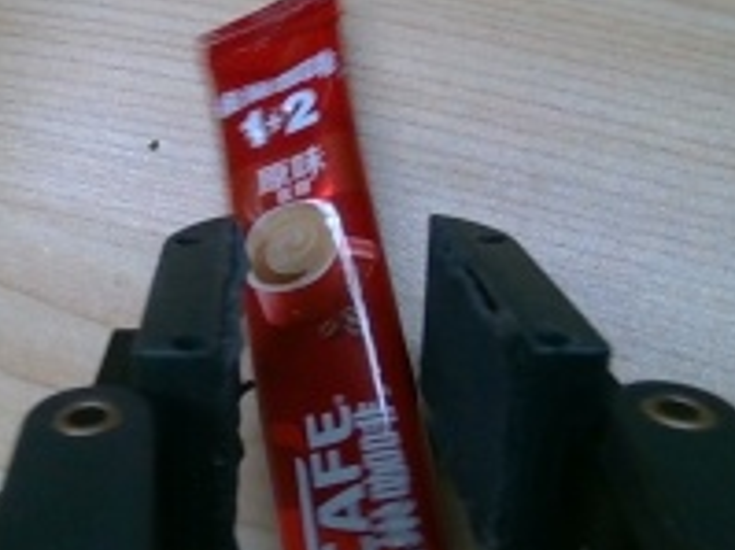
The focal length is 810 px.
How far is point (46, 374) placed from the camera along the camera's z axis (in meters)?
0.12

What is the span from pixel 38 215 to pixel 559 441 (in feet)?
0.32

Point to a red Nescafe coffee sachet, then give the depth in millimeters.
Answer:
[297,153], 126 millimeters

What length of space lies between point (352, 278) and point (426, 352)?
22 mm

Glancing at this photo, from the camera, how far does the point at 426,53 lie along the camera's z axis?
0.14 metres

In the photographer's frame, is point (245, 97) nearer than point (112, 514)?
No

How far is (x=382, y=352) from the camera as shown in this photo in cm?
10.3

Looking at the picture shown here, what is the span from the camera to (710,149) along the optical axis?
136mm

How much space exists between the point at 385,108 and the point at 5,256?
0.07m

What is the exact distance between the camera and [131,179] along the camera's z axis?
5.30 inches

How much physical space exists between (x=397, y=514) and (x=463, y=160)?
6.0 centimetres

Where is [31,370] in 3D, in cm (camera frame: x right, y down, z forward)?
(-5.3, 1.5, 12.2)

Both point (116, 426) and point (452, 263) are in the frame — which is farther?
point (452, 263)

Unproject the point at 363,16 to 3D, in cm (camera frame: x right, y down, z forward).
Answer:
(-0.1, -4.8, 14.7)

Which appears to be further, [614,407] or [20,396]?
[20,396]

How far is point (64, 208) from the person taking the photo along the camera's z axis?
132 mm

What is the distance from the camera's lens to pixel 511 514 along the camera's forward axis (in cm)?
7.8

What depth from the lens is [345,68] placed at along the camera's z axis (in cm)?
13.3
